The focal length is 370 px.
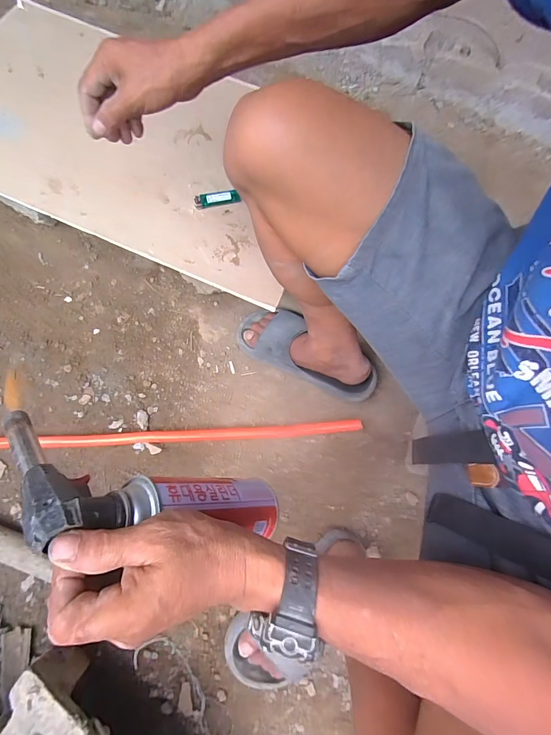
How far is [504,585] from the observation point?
29.3cm

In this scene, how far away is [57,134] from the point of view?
606 millimetres

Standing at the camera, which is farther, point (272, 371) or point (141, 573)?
point (272, 371)

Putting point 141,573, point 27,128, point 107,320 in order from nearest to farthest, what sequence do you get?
point 141,573 → point 27,128 → point 107,320

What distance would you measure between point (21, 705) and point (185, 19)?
1.727m

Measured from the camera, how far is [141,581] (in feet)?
0.796

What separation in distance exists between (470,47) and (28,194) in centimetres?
112.1

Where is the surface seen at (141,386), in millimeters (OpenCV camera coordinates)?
(-283, 34, 748)

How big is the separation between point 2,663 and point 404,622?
0.715 m

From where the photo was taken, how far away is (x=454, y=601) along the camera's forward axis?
10.80 inches

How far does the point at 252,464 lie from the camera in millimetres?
742

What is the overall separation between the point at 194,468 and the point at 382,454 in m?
0.360

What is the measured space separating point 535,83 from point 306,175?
3.416 feet

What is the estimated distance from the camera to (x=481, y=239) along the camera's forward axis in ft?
1.214

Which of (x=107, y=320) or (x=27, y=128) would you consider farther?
(x=107, y=320)

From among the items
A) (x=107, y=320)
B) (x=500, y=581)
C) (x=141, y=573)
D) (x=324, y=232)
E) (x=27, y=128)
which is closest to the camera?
(x=141, y=573)

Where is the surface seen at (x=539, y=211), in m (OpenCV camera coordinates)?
(0.212, -0.131, 0.321)

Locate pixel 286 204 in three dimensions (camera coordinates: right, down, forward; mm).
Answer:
(7, -153, 336)

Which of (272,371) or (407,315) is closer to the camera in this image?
(407,315)

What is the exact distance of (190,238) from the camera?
1.957 ft

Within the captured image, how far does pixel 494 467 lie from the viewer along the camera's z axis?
0.387 m

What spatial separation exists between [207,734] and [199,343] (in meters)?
0.631

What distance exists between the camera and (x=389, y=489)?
75.1 cm
